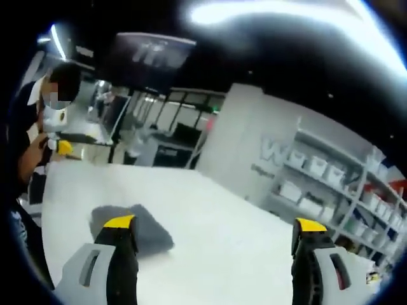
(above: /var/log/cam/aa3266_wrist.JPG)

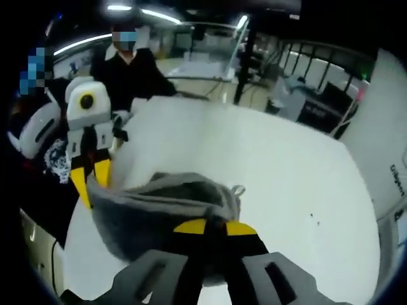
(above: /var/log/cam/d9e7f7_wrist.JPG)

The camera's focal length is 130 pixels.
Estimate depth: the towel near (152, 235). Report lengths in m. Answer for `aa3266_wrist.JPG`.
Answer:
approx. 0.27m
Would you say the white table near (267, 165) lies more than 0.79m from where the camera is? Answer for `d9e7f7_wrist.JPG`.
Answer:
no
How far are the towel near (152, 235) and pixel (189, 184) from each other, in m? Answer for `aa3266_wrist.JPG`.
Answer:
approx. 0.63m
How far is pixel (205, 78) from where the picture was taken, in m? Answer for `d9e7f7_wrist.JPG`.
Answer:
approx. 0.48m
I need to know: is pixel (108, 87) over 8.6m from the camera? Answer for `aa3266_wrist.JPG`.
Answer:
no
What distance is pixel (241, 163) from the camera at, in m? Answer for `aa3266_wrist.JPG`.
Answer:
approx. 2.79m
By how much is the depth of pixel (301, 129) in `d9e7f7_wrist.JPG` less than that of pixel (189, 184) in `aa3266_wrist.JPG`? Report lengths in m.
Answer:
0.34m
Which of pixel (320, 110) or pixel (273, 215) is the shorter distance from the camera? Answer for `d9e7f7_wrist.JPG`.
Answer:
pixel (273, 215)
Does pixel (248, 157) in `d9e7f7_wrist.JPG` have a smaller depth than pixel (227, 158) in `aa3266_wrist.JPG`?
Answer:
yes
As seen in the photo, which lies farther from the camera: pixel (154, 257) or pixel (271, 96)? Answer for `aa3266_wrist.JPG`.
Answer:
pixel (271, 96)
